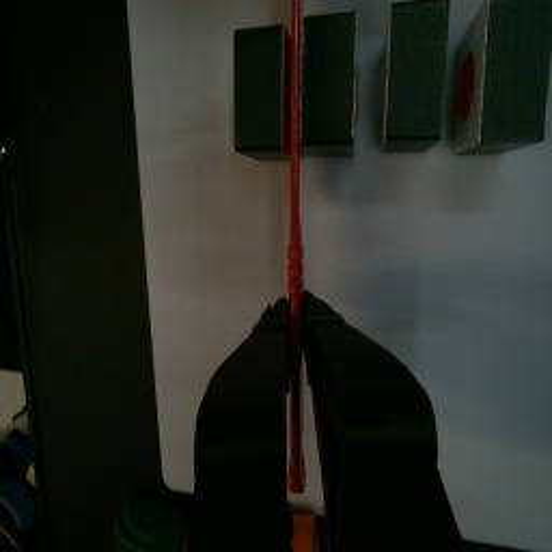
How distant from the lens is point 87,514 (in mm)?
243

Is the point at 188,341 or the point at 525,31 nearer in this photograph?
the point at 525,31

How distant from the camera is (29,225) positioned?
0.22 m

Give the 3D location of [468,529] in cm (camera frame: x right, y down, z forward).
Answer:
(10.0, 9.9, 17.5)

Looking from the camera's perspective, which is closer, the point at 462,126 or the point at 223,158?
the point at 462,126

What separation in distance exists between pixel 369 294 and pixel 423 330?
2.9 centimetres

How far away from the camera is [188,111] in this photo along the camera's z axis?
0.590ft

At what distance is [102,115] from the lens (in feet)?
0.64

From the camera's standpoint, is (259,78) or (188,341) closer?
(259,78)

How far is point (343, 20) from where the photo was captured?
11.9 cm

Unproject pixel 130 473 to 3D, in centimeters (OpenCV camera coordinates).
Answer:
(-10.0, 10.0, 22.6)

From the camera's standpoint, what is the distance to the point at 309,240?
17.4 cm

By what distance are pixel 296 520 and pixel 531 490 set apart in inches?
4.73

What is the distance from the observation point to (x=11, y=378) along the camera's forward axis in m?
0.24

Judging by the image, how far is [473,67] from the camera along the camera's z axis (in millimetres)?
121

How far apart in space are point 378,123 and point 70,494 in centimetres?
27.8

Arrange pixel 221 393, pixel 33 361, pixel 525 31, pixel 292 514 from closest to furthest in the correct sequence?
pixel 221 393, pixel 525 31, pixel 292 514, pixel 33 361

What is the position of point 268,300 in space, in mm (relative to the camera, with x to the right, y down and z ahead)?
(-5, 10, 184)

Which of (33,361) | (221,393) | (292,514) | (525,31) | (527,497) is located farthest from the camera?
(33,361)

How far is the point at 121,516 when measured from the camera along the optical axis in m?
0.22

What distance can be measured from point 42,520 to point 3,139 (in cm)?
20.9

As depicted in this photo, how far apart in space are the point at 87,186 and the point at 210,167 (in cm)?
8.2

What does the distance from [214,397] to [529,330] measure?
5.95 inches
